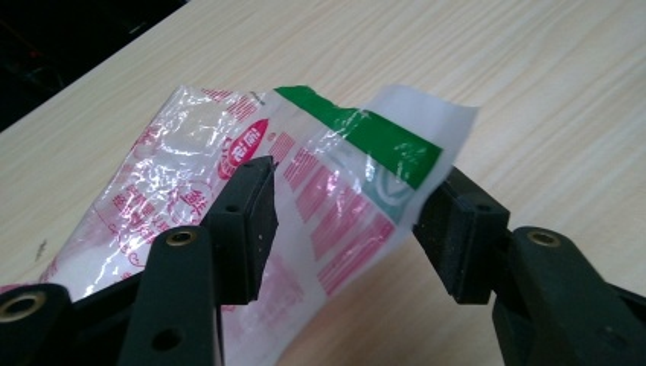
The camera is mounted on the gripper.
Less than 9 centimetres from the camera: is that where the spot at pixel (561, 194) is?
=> No
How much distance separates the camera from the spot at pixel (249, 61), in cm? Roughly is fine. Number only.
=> 26
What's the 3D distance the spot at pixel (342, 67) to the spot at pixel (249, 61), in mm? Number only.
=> 86
